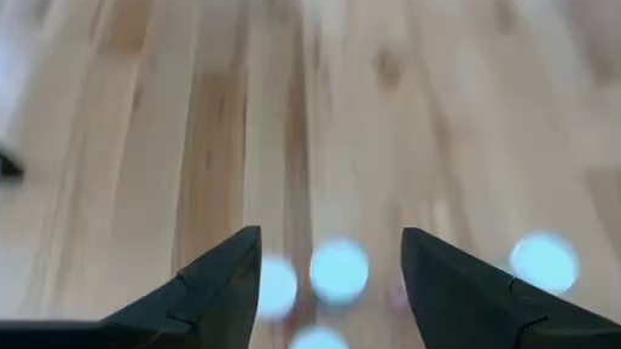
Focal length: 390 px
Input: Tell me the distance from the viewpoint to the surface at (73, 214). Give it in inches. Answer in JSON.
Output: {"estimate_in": 10.0}
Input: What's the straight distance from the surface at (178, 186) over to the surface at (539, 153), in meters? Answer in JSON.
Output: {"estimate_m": 0.249}
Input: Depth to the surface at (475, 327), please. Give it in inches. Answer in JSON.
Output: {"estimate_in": 2.8}
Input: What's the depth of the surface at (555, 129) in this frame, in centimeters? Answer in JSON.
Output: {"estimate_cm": 28.1}
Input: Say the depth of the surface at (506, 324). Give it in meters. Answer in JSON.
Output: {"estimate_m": 0.062}
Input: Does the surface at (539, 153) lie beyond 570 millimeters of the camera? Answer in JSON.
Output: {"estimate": false}
